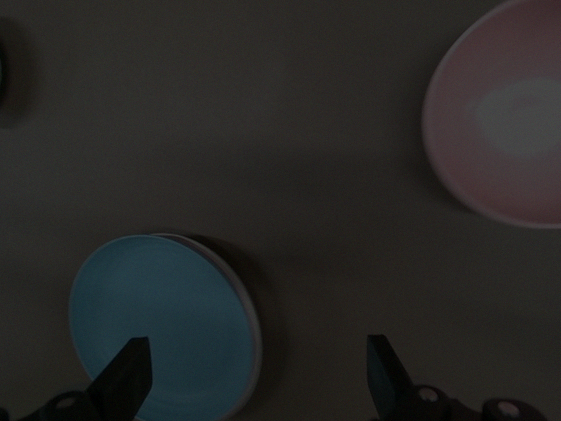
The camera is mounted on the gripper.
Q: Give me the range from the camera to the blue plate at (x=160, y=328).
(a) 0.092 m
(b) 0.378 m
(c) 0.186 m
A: b
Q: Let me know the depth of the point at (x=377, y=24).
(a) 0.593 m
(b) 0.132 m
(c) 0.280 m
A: c
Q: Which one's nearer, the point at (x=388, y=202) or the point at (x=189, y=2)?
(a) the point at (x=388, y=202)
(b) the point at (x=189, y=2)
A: a
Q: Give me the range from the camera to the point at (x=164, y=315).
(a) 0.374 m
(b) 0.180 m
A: a
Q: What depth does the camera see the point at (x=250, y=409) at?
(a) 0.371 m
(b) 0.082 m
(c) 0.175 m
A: a
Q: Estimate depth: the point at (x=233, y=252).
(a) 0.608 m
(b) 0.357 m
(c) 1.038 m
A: b
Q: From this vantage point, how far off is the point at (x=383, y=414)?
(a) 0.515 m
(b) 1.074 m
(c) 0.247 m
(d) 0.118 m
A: d
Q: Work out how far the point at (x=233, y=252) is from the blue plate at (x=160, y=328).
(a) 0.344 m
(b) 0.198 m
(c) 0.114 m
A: c
